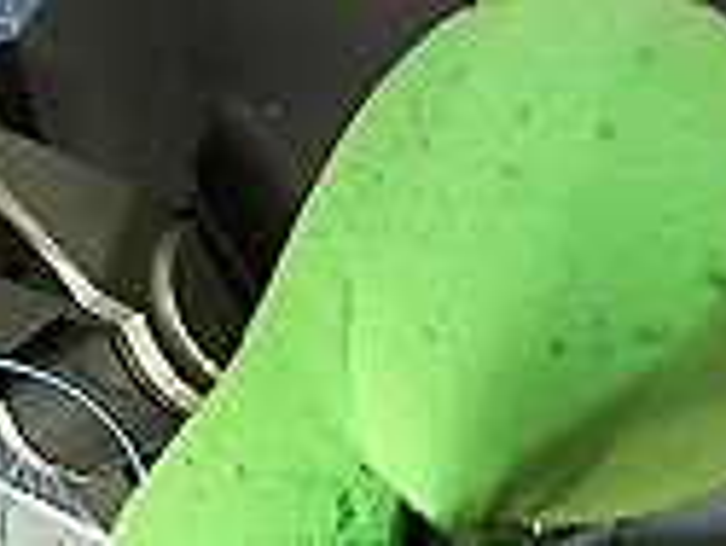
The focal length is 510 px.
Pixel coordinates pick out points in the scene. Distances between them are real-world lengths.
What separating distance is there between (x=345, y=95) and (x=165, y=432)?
0.662 feet

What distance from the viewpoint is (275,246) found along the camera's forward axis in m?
0.286

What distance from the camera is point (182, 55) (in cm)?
31.6

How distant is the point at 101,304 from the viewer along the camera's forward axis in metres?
0.230

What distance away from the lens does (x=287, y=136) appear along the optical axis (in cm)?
28.7

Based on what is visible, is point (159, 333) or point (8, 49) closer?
point (159, 333)

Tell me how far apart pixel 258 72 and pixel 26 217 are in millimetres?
144

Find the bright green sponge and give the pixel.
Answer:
(554,275)

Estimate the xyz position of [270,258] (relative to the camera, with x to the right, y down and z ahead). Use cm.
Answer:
(-5.2, -0.8, 28.4)

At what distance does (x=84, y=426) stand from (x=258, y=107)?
0.207m

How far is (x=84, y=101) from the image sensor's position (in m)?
0.382

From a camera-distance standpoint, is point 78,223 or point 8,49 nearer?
point 78,223

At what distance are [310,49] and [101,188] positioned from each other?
0.130m

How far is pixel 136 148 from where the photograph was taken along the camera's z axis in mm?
357

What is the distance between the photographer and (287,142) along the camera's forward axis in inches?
11.32

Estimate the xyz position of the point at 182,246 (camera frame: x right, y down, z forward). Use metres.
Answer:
(-0.095, -0.014, 0.263)

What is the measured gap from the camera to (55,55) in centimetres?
39.8
